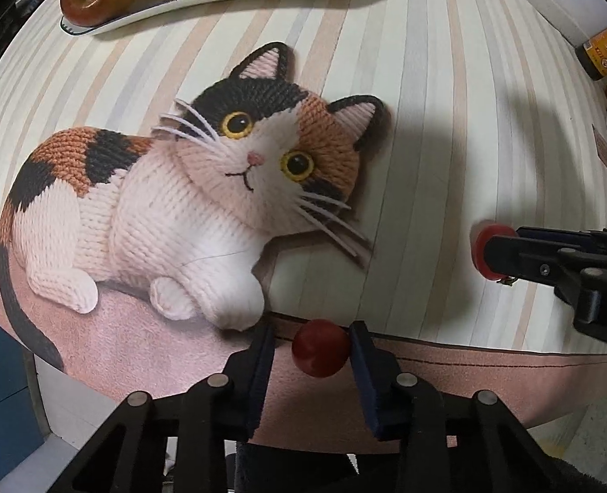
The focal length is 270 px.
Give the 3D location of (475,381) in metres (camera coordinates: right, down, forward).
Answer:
(0.110, 0.085, 0.133)

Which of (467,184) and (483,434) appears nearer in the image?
(483,434)

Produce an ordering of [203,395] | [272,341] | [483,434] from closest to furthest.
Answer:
[483,434], [203,395], [272,341]

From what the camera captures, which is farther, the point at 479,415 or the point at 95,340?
the point at 95,340

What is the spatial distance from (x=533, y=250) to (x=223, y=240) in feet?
0.460

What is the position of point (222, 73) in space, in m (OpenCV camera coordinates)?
(-0.046, -0.098, 0.127)

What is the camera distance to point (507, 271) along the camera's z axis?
100 millimetres

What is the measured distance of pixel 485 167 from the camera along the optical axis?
0.452 ft

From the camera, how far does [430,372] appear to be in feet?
0.428

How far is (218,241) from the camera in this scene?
0.124 m

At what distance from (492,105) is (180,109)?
0.664 feet

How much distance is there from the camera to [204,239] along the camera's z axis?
0.124 metres

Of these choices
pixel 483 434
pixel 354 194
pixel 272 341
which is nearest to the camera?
pixel 483 434

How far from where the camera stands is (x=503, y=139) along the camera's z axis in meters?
0.140

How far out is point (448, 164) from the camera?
0.135m

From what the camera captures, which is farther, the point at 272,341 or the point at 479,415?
the point at 272,341

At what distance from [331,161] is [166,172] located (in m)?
0.084

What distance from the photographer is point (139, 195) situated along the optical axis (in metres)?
0.122

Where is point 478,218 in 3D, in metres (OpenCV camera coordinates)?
(0.102, -0.017, 0.136)

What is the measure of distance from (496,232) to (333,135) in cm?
9.9

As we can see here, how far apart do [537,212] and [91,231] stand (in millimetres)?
288

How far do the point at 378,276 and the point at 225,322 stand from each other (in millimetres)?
77

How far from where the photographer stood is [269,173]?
0.417ft
